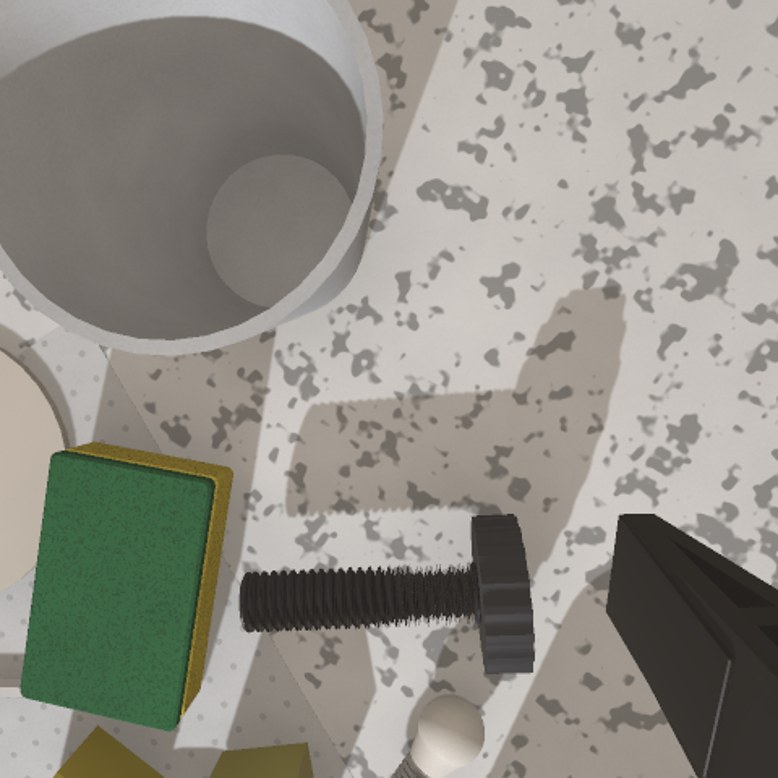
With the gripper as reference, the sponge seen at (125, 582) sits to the left.
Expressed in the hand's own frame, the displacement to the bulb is 1.8 inches right, 5.1 inches down and 3.5 inches forward.
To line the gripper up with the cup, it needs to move 1.4 inches left.
